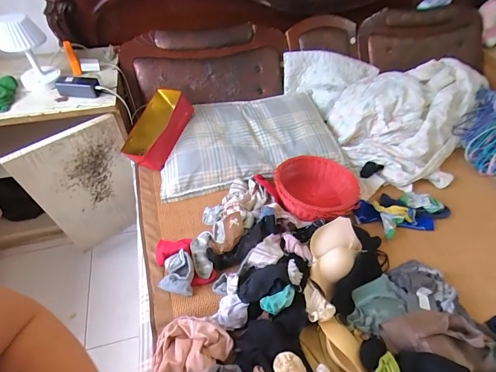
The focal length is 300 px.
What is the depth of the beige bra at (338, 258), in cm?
84.5
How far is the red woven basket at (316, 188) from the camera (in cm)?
103.6
